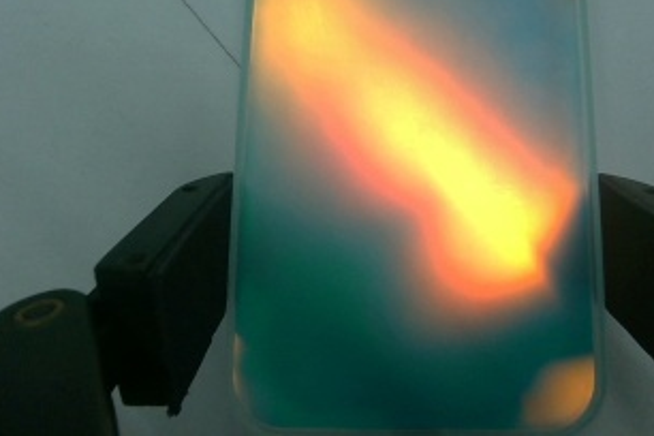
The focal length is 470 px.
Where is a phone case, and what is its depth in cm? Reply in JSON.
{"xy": [413, 189], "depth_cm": 8.0}
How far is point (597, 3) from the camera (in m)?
0.11
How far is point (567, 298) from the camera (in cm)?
7.7
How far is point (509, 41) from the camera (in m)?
0.09
